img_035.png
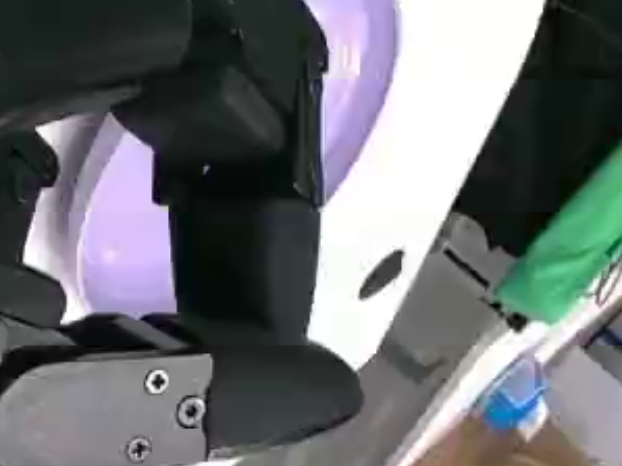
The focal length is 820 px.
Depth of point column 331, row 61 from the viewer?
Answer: 0.409 m.
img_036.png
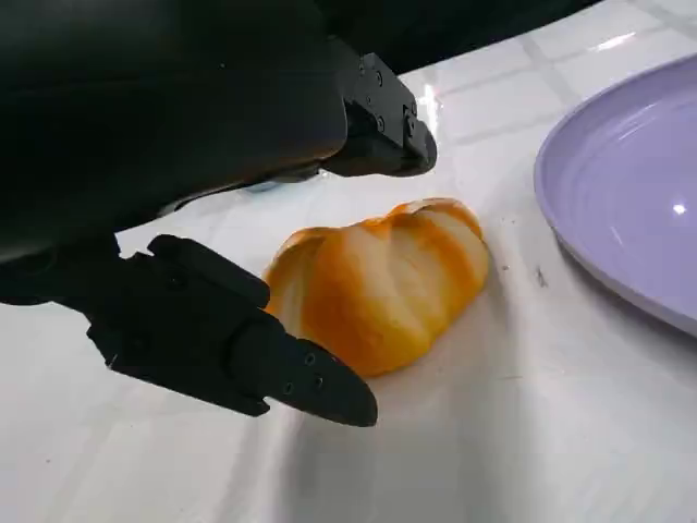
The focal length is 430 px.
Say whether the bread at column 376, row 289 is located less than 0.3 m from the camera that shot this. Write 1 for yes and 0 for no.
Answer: 1
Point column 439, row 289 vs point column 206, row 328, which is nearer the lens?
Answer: Point column 206, row 328.
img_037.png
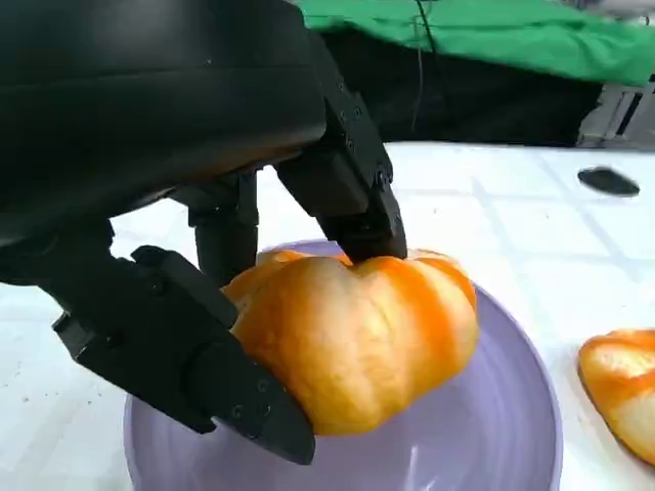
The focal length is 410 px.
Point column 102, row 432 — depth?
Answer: 0.190 m.
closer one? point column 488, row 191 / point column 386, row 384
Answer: Point column 386, row 384.
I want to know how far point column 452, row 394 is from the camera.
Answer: 0.207 m.
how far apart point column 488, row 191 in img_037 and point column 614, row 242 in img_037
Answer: 0.114 m.
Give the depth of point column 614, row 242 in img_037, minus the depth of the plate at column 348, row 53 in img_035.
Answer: -0.077 m.
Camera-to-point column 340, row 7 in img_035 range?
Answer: 0.372 m.
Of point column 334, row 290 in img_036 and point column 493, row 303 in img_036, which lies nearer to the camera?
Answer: Point column 334, row 290 in img_036.
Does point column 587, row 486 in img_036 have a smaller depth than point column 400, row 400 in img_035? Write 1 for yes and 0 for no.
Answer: 1
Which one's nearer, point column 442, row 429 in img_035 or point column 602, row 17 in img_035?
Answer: Point column 602, row 17 in img_035.
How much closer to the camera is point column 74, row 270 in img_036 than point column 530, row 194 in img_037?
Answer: 0.314 m.
